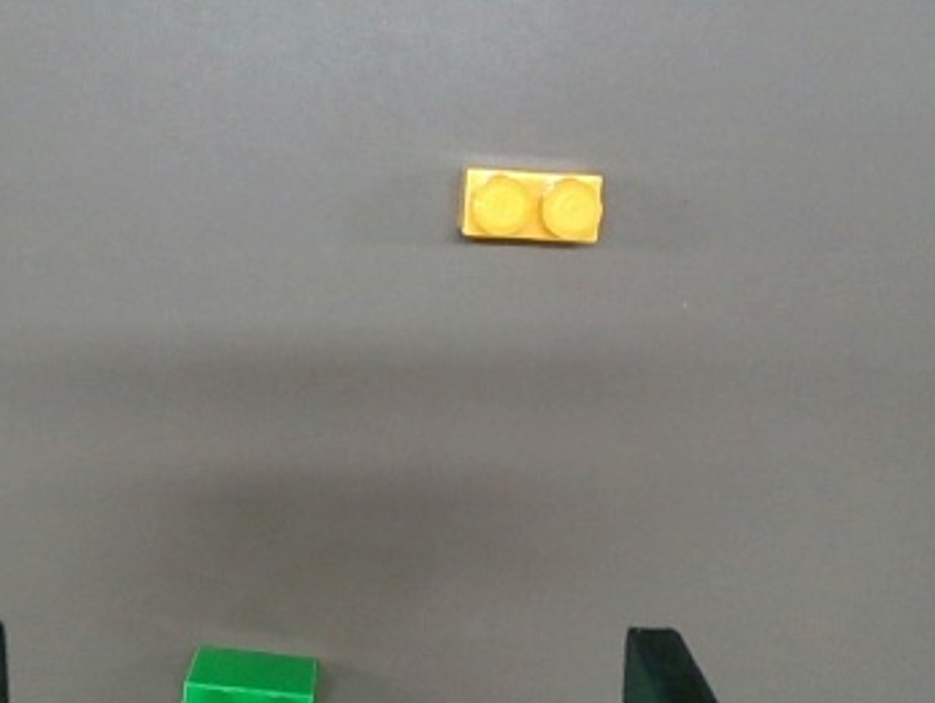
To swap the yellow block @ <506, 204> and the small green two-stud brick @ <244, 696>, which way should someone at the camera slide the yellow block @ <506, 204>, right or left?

left

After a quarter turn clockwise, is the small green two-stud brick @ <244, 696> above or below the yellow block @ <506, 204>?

above

